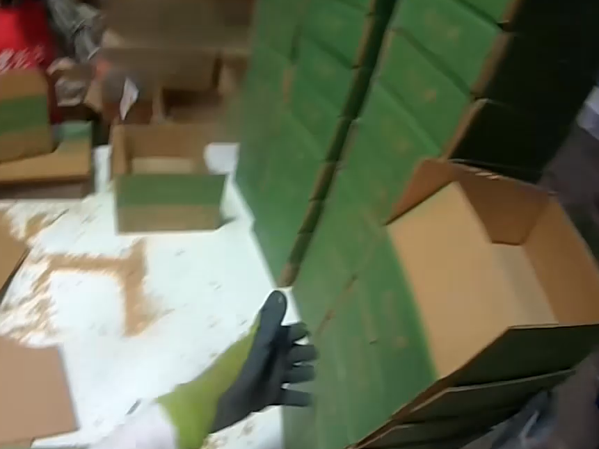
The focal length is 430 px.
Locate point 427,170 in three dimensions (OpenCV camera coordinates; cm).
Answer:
(13.6, -5.5, 42.8)

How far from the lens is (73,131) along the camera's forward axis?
1.116 m

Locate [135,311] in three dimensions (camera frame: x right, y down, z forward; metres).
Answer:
(-0.329, 0.179, 0.811)

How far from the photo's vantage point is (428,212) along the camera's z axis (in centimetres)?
42.5

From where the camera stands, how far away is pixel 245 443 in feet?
2.254

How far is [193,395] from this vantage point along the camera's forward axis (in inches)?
12.60

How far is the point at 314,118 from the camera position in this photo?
0.785 metres

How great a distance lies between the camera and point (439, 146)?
520 millimetres

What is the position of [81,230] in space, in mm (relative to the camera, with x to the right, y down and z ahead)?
(-517, 11, 928)

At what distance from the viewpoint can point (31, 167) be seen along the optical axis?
0.912m

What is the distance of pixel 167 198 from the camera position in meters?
0.942

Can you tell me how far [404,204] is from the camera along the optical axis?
0.449 m
